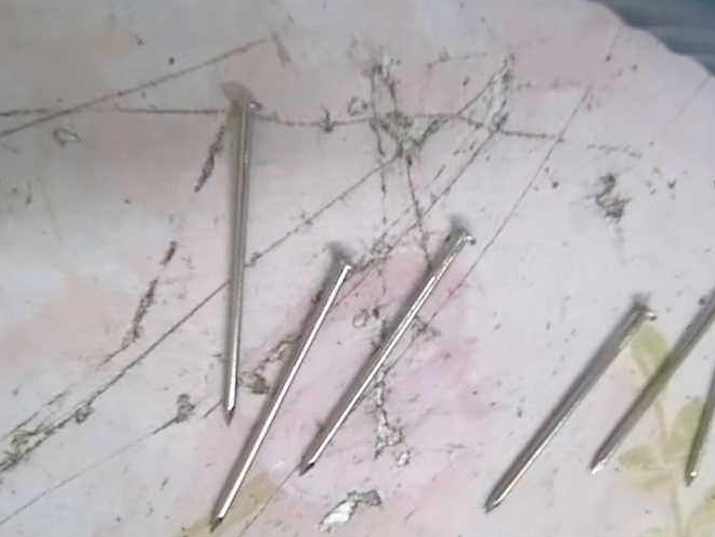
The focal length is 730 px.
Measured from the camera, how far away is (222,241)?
0.600 ft

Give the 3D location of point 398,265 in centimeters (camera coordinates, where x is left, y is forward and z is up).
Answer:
(-1.2, 19.5, 0.0)

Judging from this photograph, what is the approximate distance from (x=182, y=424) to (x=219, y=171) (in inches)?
2.35

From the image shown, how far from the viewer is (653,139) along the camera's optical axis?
8.21 inches

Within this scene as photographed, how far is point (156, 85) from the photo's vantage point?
0.174 metres

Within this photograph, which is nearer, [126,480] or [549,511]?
[126,480]

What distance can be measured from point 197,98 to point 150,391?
0.067 meters

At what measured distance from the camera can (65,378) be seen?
179 millimetres

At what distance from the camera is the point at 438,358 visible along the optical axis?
0.664 feet

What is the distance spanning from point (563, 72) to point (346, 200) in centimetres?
6.9

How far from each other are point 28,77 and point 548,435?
160 mm

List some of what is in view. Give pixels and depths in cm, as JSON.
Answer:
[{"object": "nails", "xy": [384, 353], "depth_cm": 19.6}]

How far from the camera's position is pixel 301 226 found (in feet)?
0.614

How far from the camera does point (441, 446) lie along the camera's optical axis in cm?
20.7

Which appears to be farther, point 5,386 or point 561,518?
point 561,518

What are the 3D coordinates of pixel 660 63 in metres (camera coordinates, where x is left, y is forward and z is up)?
(-0.088, 0.205, 0.055)

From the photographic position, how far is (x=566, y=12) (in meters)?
0.196

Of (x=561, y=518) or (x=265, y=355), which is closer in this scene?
(x=265, y=355)
